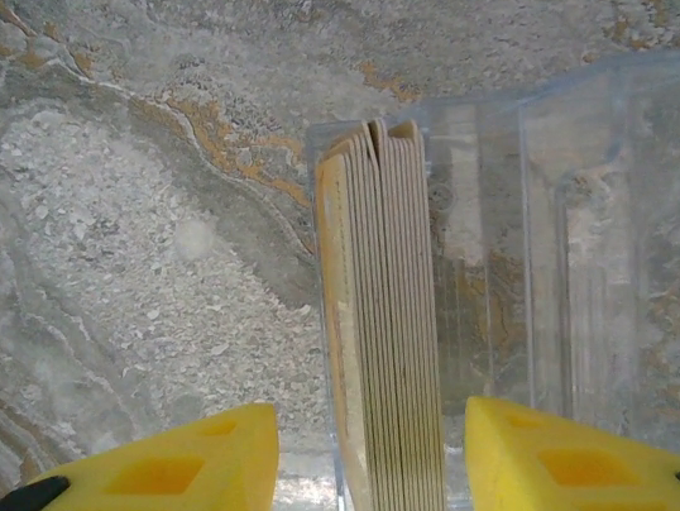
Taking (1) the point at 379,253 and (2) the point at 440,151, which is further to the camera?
(2) the point at 440,151

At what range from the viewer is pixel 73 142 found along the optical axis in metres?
0.149

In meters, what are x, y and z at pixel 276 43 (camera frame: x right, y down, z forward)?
(-0.018, -0.061, 0.139)

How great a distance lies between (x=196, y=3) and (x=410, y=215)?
0.321 ft

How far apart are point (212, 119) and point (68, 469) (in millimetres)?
101

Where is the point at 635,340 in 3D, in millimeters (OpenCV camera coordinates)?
(87, 25, 141)

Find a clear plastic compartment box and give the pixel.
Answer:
(592, 275)

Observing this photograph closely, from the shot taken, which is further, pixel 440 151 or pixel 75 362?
pixel 75 362

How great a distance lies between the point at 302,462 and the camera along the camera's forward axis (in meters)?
0.157

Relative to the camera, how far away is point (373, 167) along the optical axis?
88 millimetres

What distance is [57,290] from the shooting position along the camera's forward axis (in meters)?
0.157

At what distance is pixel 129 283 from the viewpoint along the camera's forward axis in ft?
0.506

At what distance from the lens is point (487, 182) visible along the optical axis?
0.457ft

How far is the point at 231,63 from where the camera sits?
0.464 feet

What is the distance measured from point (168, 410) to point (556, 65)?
0.509 ft

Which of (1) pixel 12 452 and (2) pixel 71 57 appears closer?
(2) pixel 71 57

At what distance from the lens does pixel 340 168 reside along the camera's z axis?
0.090 meters

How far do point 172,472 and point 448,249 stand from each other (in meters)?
0.094
